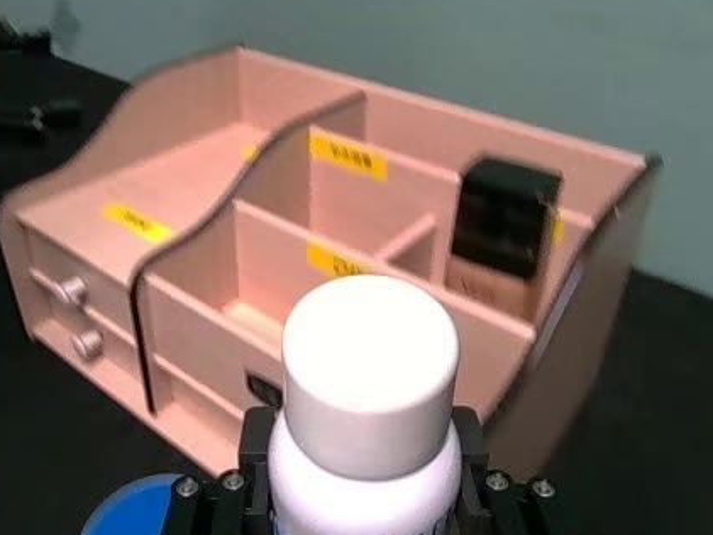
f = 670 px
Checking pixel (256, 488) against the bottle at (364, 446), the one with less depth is the bottle at (364, 446).
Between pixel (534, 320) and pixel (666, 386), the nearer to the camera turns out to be pixel (534, 320).
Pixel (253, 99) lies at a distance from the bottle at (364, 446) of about 364 millimeters.
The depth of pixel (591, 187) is 330 millimeters.
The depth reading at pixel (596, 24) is 438 millimeters.
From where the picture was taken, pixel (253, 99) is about 447 millimeters away.
